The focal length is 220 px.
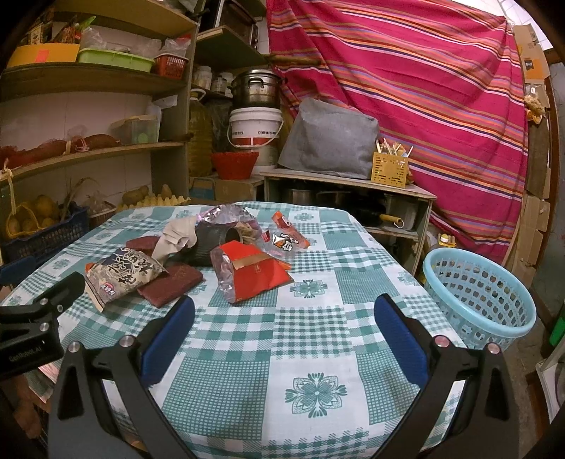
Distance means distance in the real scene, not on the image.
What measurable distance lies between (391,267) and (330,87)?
1.163m

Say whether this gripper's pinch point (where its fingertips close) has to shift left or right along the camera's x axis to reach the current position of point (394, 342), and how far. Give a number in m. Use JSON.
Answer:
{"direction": "right", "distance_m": 0.049}

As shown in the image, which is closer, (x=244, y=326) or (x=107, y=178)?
(x=244, y=326)

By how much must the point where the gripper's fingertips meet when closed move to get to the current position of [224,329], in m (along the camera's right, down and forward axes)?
(-0.063, 0.066, 0.076)

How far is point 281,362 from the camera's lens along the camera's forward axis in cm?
16.9

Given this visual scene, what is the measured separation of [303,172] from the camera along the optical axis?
1012 millimetres

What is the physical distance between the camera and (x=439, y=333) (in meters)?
0.178

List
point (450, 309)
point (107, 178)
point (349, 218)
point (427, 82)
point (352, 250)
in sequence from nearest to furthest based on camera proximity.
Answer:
1. point (450, 309)
2. point (352, 250)
3. point (349, 218)
4. point (107, 178)
5. point (427, 82)

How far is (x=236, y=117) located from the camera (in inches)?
41.75

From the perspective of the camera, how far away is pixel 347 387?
140 millimetres

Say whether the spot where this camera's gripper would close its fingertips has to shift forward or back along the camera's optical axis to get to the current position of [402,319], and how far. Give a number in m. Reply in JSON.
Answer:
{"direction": "back", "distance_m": 0.050}

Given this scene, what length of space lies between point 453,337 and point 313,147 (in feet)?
3.158

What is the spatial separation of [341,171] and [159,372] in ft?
3.267

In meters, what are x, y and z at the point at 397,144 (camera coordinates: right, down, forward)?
(0.616, -0.470, 0.996)

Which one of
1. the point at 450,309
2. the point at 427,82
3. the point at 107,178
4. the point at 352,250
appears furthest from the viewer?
the point at 427,82

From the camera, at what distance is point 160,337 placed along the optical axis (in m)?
0.069

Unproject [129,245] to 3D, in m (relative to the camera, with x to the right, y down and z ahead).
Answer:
(-0.270, 0.024, 0.312)

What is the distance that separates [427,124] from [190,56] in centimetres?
128.9

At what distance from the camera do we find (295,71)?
3.605 ft

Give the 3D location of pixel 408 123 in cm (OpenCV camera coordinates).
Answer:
(69.6, -60.3, 95.6)

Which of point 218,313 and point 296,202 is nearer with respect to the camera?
point 218,313

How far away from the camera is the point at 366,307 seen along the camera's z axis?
0.790 ft

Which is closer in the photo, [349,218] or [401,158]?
[349,218]

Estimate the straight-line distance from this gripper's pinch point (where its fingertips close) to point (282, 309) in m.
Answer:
0.121

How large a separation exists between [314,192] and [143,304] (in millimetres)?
946

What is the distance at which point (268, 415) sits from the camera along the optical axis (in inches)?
4.67

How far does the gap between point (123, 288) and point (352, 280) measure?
309mm
